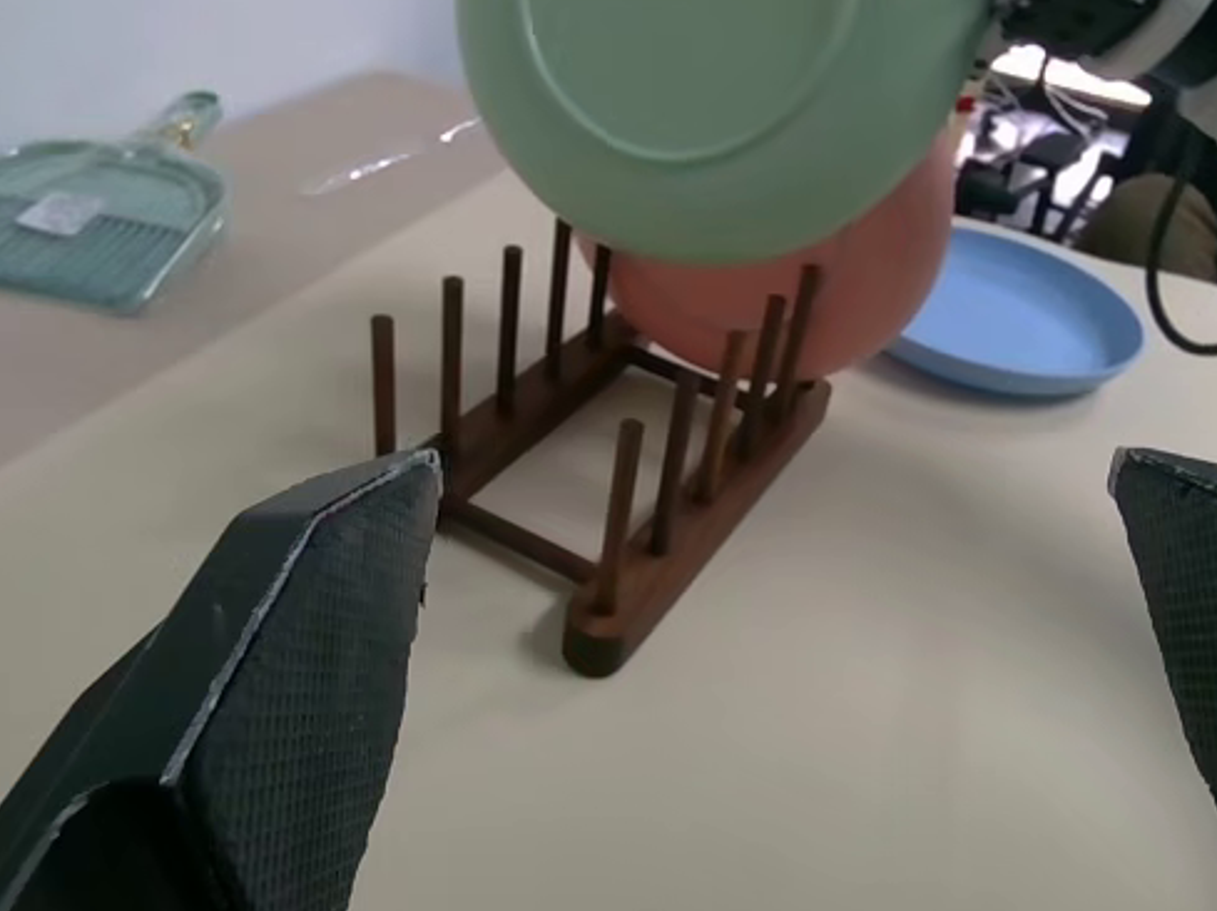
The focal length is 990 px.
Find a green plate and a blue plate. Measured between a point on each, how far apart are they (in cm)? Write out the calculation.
Green plate: at (722, 8), depth: about 30.9 cm
Blue plate: at (1016, 319), depth: about 61.4 cm
Gap in the image plane: about 20.8 cm
Depth gap = 61.4 - 30.9 = 30.5 cm
Total distance = sqrt(gap in the image plane^2 + depth gap^2) = sqrt(20.8^2 + 30.5^2) = 36.9 cm
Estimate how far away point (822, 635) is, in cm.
35.8
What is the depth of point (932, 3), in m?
0.294
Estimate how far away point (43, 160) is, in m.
0.546
